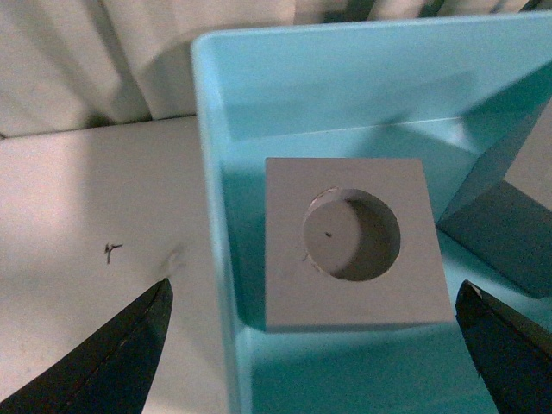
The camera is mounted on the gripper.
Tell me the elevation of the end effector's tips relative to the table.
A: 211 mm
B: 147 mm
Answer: B
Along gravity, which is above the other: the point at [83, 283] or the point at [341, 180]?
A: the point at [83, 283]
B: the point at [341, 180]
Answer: B
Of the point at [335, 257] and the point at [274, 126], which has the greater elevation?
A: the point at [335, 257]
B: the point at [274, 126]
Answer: A
